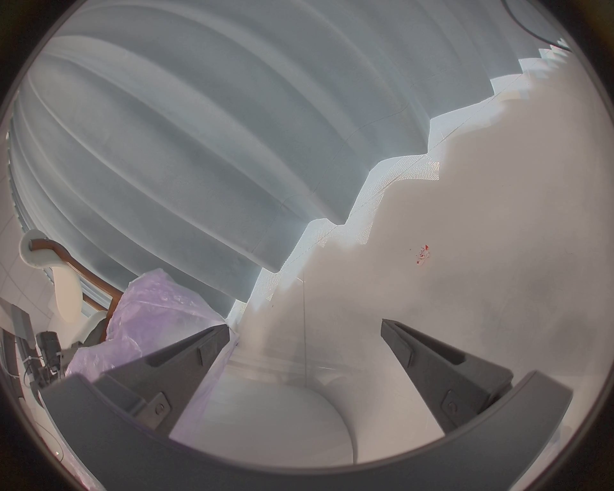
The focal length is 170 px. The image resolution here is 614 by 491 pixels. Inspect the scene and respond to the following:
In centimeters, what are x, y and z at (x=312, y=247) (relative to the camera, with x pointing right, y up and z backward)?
(1.7, -0.5, -42.9)

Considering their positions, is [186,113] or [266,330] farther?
[266,330]

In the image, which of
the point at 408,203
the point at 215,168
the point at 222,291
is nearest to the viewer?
the point at 408,203

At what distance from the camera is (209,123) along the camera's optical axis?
205 millimetres

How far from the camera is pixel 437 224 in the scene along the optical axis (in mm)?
193

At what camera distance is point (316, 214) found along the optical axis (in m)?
0.396

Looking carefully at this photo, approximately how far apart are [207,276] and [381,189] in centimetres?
51.8

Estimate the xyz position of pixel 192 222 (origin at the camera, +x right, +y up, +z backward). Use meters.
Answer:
(-0.245, 0.048, -0.315)

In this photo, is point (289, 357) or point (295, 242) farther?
point (295, 242)

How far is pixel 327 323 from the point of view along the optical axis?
0.864ft

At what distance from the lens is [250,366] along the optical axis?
1.151 feet

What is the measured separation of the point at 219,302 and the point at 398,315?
2.001ft

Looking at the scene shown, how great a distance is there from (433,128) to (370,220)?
239 mm

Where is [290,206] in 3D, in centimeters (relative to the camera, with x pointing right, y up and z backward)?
(-3.7, 9.1, -39.3)

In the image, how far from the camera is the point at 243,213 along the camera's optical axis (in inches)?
13.83

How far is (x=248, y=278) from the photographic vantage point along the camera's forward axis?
0.500 m

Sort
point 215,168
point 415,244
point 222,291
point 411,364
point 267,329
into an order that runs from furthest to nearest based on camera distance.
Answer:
1. point 222,291
2. point 267,329
3. point 215,168
4. point 415,244
5. point 411,364

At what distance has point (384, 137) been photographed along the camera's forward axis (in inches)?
10.54

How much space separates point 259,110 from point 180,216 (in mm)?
259

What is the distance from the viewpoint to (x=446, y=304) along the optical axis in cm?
14.1

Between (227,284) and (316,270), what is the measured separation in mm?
288

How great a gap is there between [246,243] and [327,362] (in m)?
0.288
